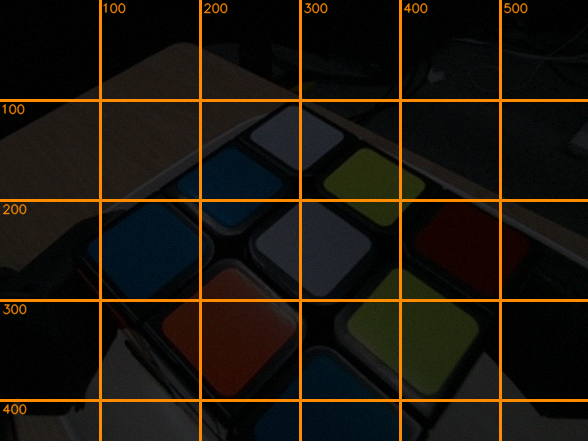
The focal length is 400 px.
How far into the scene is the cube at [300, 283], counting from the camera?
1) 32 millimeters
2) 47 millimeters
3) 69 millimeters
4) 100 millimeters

3) 69 millimeters

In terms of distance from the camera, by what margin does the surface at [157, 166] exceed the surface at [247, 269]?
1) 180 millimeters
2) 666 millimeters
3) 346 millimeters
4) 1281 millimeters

3) 346 millimeters

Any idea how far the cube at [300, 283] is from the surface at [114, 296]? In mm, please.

32 millimeters

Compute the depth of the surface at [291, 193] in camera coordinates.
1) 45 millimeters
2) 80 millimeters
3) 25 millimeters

2) 80 millimeters

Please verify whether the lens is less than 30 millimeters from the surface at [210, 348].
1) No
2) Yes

1) No

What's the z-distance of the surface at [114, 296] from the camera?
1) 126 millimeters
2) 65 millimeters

2) 65 millimeters

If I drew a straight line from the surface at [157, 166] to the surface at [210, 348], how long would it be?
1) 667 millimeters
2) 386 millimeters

2) 386 millimeters

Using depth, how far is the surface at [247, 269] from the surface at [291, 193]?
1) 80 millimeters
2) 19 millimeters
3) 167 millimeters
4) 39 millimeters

2) 19 millimeters

